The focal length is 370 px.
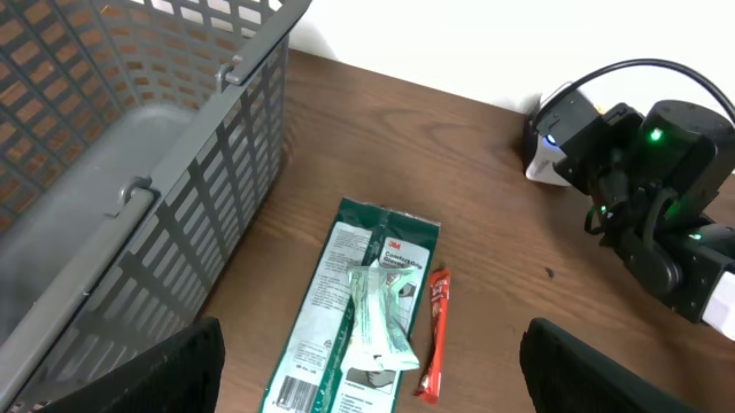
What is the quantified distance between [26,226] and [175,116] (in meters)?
0.223

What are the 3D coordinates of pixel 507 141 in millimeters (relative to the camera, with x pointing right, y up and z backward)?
(232, 110, -627)

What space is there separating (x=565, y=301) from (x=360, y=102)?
1.414ft

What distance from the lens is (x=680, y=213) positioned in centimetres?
31.8

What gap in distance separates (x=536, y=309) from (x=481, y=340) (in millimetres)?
91

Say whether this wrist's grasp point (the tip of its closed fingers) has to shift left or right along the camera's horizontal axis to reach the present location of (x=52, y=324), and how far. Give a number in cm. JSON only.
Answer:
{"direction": "left", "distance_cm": 13.4}

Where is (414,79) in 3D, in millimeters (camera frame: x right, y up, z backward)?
(80, 227, -666)

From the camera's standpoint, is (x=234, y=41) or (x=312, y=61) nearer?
(x=234, y=41)

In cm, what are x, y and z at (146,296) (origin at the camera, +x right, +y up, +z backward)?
(-15.5, -6.3, -25.8)

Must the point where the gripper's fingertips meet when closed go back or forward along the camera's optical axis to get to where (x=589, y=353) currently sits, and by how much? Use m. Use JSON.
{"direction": "back", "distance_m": 0.023}

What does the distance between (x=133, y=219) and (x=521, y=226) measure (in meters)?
0.496

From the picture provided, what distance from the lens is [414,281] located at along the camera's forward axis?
469 mm

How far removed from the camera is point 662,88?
1.853 feet

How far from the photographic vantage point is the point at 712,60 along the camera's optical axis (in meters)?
0.512

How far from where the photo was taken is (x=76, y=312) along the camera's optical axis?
0.543ft

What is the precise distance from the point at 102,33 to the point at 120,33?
0.017m

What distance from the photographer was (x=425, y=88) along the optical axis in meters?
0.665

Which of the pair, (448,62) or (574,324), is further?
(448,62)

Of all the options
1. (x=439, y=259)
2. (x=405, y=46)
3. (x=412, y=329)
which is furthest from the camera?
(x=405, y=46)

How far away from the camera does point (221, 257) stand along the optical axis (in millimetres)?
393

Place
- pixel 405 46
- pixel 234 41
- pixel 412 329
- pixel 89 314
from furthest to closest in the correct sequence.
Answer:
pixel 405 46, pixel 412 329, pixel 234 41, pixel 89 314

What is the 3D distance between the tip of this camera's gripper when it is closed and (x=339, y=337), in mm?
346

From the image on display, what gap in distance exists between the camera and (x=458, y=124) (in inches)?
24.86

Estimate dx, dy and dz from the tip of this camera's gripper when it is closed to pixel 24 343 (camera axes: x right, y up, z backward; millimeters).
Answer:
(-142, -23, -58)

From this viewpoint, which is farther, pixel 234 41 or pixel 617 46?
pixel 617 46

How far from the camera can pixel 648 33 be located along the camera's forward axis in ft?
1.656

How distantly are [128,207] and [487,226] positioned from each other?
0.457 meters
